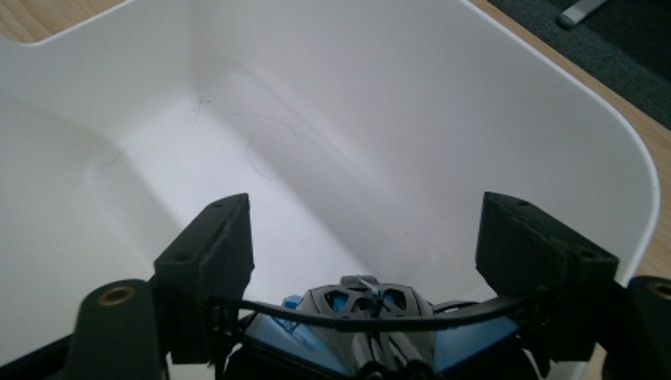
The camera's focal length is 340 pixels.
Compare the white bin floor at (261, 159) with the surface at (442, 89): which one is closer to the camera?
The surface at (442, 89), by the look of it.
What's the z-distance of the surface at (651, 181) from the camera, in inches? A rough figure will do.
I'd say 4 inches.
Which is further off, the surface at (401, 81) or the surface at (598, 59)?
The surface at (598, 59), I'd say.
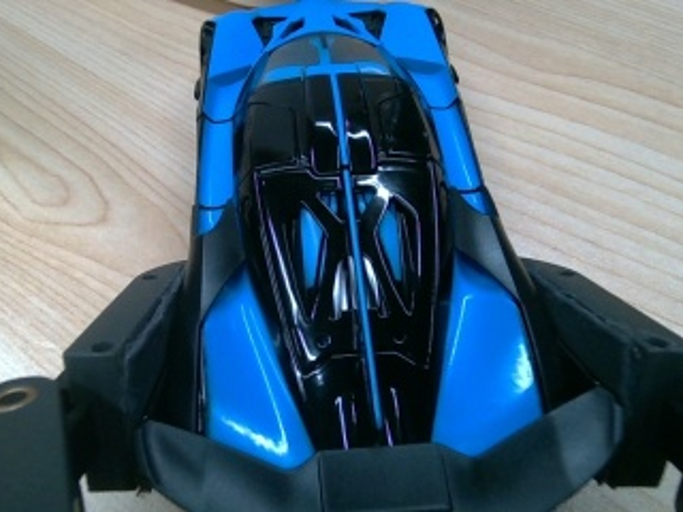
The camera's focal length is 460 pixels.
Compare the car at (344, 214) with the surface at (26, 37): which one is closer to the camera?
The car at (344, 214), by the look of it.
What's the z-distance of the surface at (498, 129) from the camera, in inches? A rough figure will do.
I'd say 6 inches.
Which is further off, the surface at (216, 265) or the tabletop at (20, 161)?
The tabletop at (20, 161), I'd say.
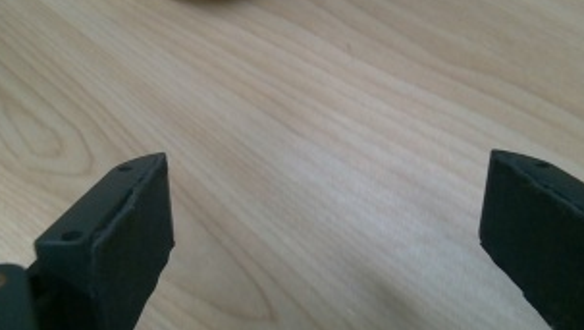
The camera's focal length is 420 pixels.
Compare the surface at (478, 213) with the surface at (168, 45): which one is closer to the camera?
The surface at (478, 213), by the look of it.
What's the z-distance of the surface at (430, 186) from the camera, in inches? A rough figure will do.
I'd say 6 inches.
Which is further off, the surface at (320, 130) or the surface at (457, 18)?
The surface at (457, 18), I'd say.
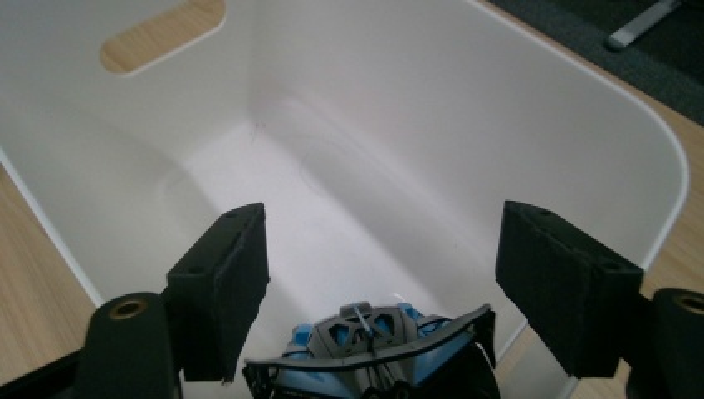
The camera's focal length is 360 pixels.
Compare the surface at (354, 163) with the slot handle at (160, 34): which one is closer to the camera?
The surface at (354, 163), by the look of it.
What's the z-distance of the surface at (590, 363) from the camera, in inches? A rough figure will do.
I'd say 3 inches.
